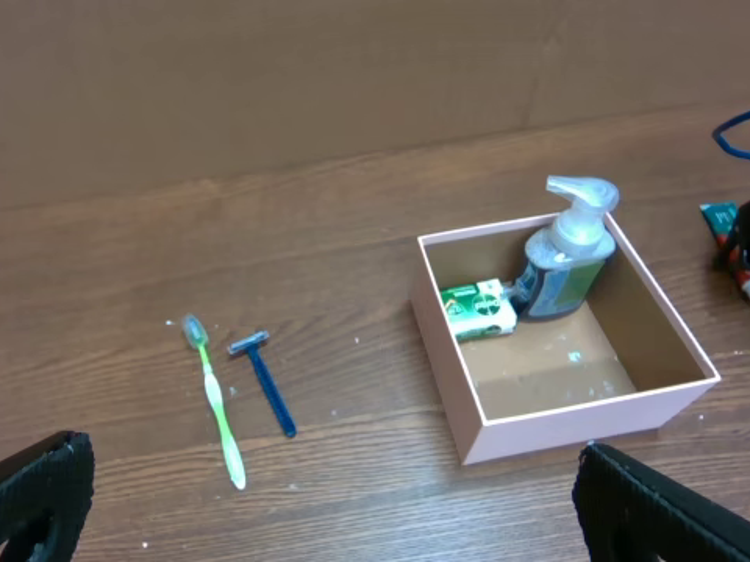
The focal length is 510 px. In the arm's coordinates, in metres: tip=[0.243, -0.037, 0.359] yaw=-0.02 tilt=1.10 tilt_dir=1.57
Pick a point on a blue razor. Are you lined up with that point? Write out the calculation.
Blue razor: at (247, 344)
Spot straight below the gripper: below the picture
Gap right in the picture ≈ -0.100 m
Gap up in the picture ≈ 0.232 m
Picture right, in the arm's axes = (cos(yaw), sin(yaw)) = (cos(-0.02), sin(-0.02)) = (1.000, -0.020)
Picture up, in the arm's axes = (-sin(yaw), cos(yaw)) = (0.020, 1.000)
Move = gap right × picture right + gap up × picture up = -0.100 × (1.000, -0.020) + 0.232 × (0.020, 1.000) = (-0.095, 0.234) m
Goal = tip + move = (0.243, -0.037) + (-0.095, 0.234) = (0.148, 0.197) m
Length of the move = √((-0.095)² + 0.234²) = 0.253 m
Lined up (within 0.02 m)? 0.253 ≥ 0.02, so no
